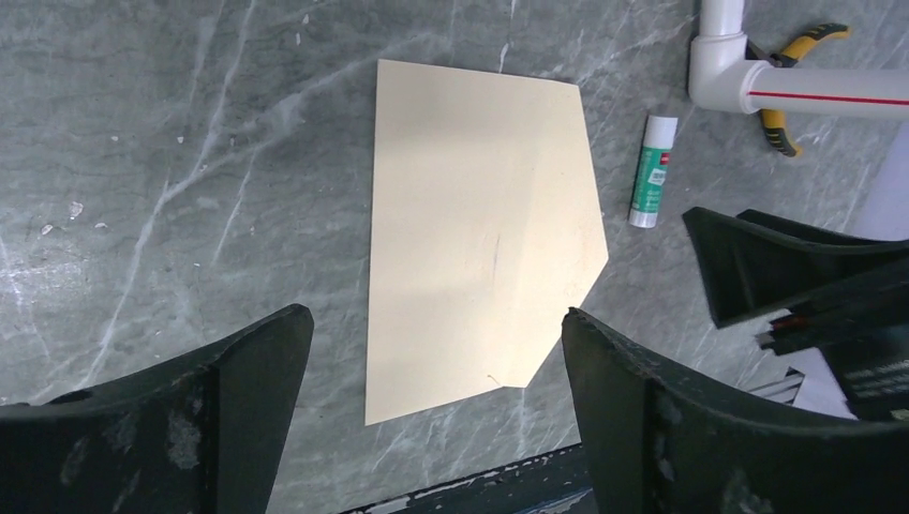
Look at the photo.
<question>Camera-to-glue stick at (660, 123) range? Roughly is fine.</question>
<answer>322 millimeters</answer>
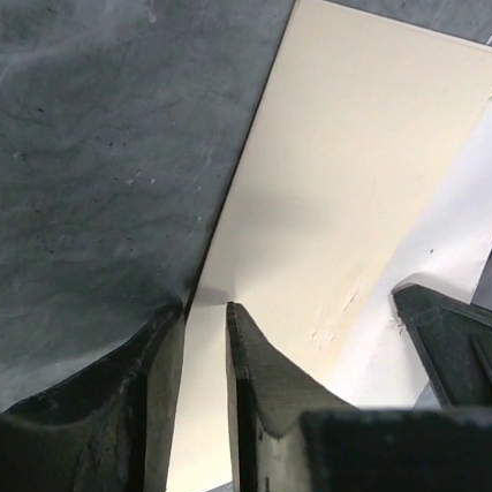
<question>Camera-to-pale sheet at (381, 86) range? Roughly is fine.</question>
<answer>134 millimeters</answer>
